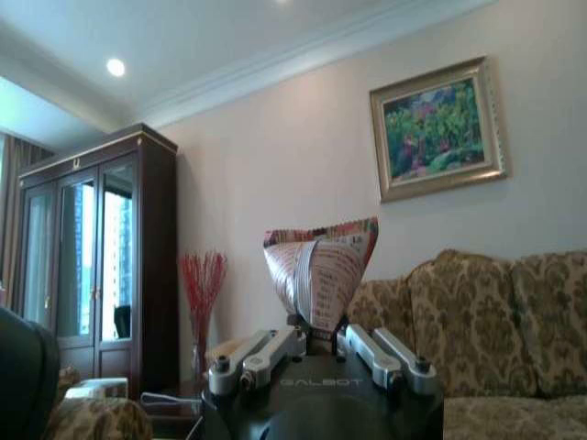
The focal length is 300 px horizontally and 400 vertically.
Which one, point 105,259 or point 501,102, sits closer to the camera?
point 501,102

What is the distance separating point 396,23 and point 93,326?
2.953m

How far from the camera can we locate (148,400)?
1833 mm

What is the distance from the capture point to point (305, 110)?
7.943 feet

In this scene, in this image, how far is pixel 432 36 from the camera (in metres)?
2.155

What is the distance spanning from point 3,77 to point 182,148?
1.277 m

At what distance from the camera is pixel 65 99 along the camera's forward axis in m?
2.577

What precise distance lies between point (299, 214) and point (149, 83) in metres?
1.744

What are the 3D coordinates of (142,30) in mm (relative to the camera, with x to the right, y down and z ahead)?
(-1173, -1111, 2250)

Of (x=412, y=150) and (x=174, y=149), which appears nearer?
(x=412, y=150)

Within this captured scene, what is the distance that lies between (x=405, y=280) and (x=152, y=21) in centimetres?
224.9

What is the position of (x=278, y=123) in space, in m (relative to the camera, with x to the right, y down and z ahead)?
(-0.152, -0.639, 2.491)

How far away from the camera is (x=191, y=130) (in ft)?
9.156

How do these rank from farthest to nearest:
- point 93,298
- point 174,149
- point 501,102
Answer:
point 174,149, point 93,298, point 501,102

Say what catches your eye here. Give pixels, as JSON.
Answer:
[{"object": "snack wrapper", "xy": [320, 269]}]

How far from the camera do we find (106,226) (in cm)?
245.1

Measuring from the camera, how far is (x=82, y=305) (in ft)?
8.029

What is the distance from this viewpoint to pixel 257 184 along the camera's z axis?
2.479 meters
